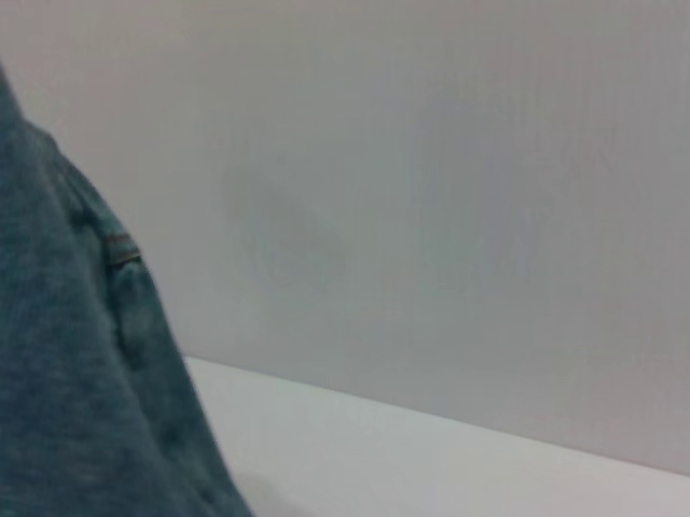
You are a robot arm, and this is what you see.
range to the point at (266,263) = 16.2 inches
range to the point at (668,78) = 11.5 inches
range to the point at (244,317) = 17.2 inches
